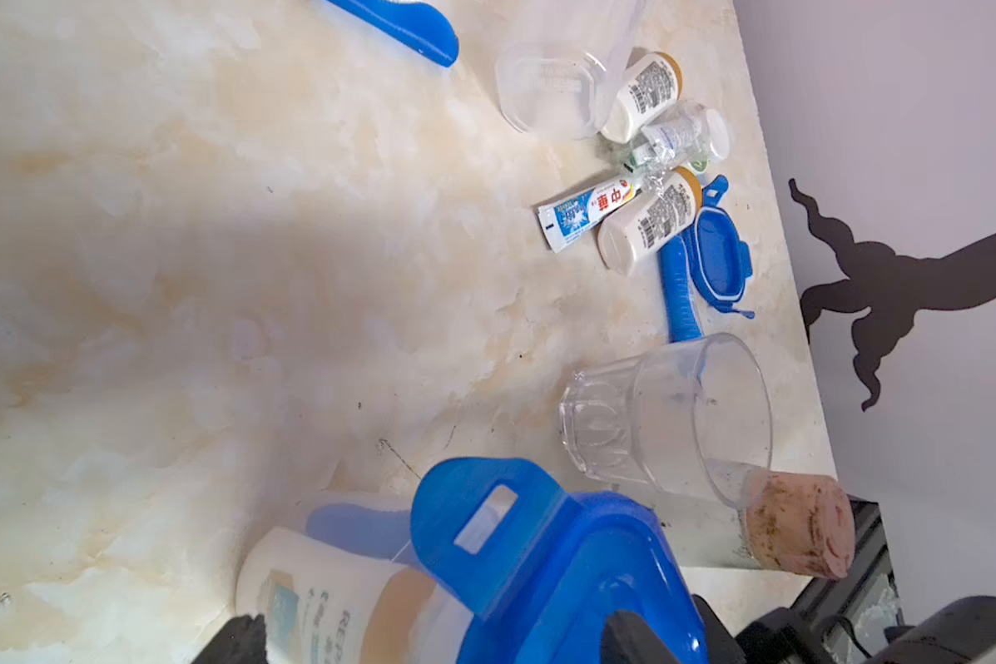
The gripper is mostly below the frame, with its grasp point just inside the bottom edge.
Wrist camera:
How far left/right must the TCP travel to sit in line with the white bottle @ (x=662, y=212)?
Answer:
0.17 m to the right
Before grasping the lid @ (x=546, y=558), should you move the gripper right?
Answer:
Yes
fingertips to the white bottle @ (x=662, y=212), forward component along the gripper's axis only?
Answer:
Approx. 0.33 m
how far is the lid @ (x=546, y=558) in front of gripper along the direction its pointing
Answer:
Approx. 0.02 m
